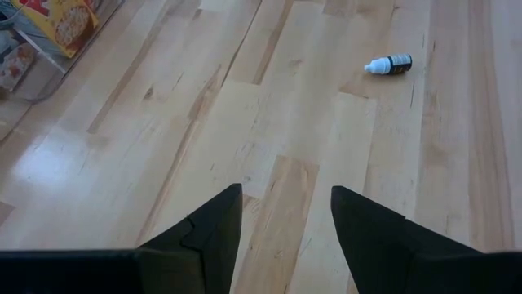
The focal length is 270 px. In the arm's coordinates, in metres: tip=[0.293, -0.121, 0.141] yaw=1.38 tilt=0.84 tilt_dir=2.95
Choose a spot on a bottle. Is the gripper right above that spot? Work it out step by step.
Bottle: pixel (394, 64)
Spot straight below the gripper: (274, 246)
Offset right in the picture ≈ 0.132 m
Offset up in the picture ≈ 0.181 m
Picture right, in the arm's axes = (cos(yaw), sin(yaw)) = (cos(1.38), sin(1.38)) = (0.190, 0.982)
Picture up, in the arm's axes = (-sin(yaw), cos(yaw)) = (-0.982, 0.190)
Move = offset right · picture right + offset up · picture up = 0.132 · (0.190, 0.982) + 0.181 · (-0.982, 0.190) = (-0.153, 0.164) m
Goal = tip + move = (0.293, -0.121) + (-0.153, 0.164) = (0.140, 0.043) m
Length of the move = √((-0.153)² + 0.164²) = 0.224 m
Lined up (within 0.02 m)? 0.224 ≥ 0.02, so no
